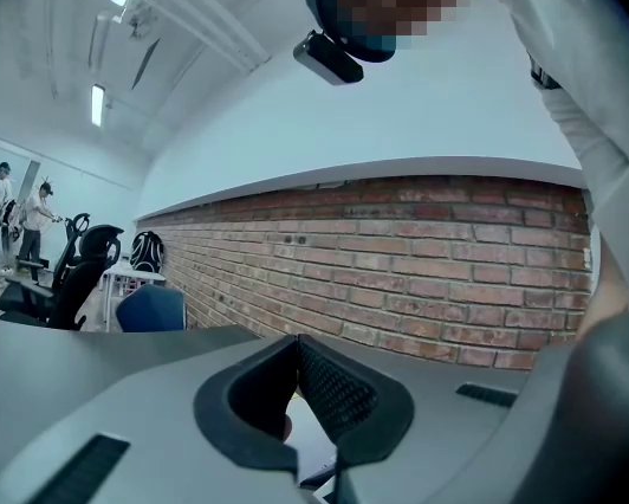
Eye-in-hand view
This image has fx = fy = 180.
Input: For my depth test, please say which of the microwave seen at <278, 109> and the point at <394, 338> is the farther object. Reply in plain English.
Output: There isn't a microwave in this view.
Input: Tell me if the point at <415, 299> is farther away than the point at <183, 141>.
Output: nope
Input: What's the depth to the point at <248, 337>? Reply in plain English.
Output: The depth is 26.4 inches.
